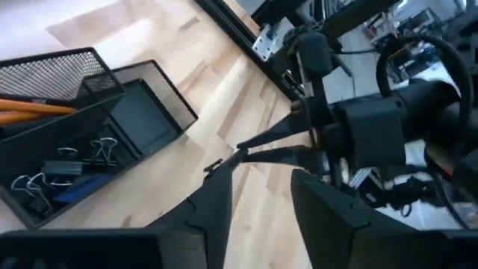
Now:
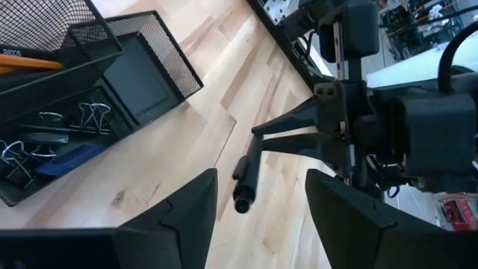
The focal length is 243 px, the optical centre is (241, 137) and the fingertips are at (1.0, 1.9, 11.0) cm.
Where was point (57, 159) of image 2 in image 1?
[73, 188]
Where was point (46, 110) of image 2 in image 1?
[63, 146]
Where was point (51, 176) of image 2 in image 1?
[67, 203]
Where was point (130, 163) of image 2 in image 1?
[136, 191]
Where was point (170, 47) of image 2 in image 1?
[168, 88]
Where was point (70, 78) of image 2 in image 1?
[84, 117]
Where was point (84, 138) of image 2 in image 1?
[94, 170]
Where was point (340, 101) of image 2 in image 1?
[304, 114]
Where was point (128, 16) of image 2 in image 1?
[131, 66]
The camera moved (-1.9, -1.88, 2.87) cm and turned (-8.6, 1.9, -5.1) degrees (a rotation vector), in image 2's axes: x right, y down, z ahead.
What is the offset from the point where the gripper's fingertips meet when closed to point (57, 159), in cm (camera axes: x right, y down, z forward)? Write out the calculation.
Same point in image 1: (73, 188)
Lens distortion: small
With the camera's turn undone = (73, 188) rotated by (8.6, -1.9, 5.1) degrees = (61, 136)
Disparity in y = 136 − 159 = -23 px
Pixels from centre = 136 − 137 = -1 px
Depth = (focal length × move down − pixels from centre × move ahead) / disparity = (243 × (-1.88) − (-1) × 2.87) / (-23) = (-456.84 − (-2.87)) / (-23) = -453.97 / (-23) = 19.7 cm
Right of the camera ≈ -15.1 cm
Down from the camera ≈ 1.8 cm
From the fingertips = (right, down, depth) − fingertips = (-15.1, 1.8, 19.7) − (1.0, 1.9, 11.0) = (-16.1, -0.1, 8.7) cm
Between the fingers? no
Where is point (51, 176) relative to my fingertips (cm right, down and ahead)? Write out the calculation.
Same point in image 1: (67, 203)
Lens distortion: small
With the camera's turn undone = (67, 203) rotated by (8.6, -1.9, 5.1) degrees = (55, 150)
Disparity in y = 150 − 176 = -26 px
Pixels from centre = 150 − 137 = 13 px
Depth = (focal length × move down − pixels from centre × move ahead) / disparity = (243 × (-1.88) − 13 × 2.87) / (-26) = (-456.84 − 37.31) / (-26) = -494.15 / (-26) = 19.0 cm
Right of the camera ≈ -15.1 cm
Down from the camera ≈ 3.1 cm
From the fingertips = (right, down, depth) − fingertips = (-15.1, 3.1, 19.0) − (1.0, 1.9, 11.0) = (-16.1, 1.2, 8.0) cm
Between the fingers? no
